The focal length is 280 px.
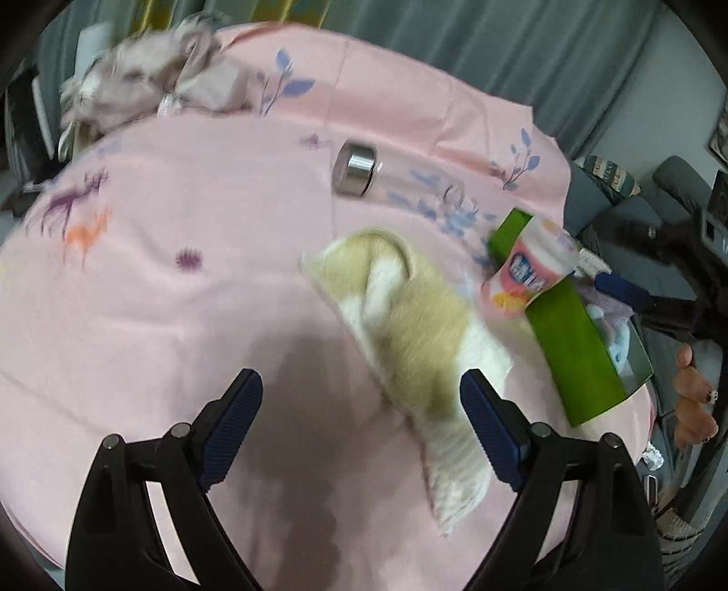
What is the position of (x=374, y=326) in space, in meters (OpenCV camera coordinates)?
(0.006, 0.019, 0.182)

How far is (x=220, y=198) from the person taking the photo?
0.238m

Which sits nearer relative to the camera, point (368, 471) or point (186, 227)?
point (368, 471)

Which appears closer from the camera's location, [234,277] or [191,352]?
[191,352]

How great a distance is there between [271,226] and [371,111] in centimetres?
40.3

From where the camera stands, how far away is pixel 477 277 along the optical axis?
304 mm

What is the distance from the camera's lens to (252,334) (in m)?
0.171

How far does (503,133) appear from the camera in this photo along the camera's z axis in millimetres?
536

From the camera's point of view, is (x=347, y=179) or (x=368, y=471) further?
(x=347, y=179)

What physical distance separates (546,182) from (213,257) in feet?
2.616

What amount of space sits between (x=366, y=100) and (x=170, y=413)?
1.905 feet

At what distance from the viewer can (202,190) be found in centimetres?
23.5

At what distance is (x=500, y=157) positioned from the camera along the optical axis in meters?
0.555

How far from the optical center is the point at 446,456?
0.142m

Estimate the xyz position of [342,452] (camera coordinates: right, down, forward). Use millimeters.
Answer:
(-12, 90, 144)

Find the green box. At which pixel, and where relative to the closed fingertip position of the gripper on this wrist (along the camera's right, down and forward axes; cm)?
(573, 349), offset (21.2, 1.9, 9.1)

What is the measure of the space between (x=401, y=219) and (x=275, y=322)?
0.673 feet

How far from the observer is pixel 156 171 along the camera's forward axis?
226 millimetres
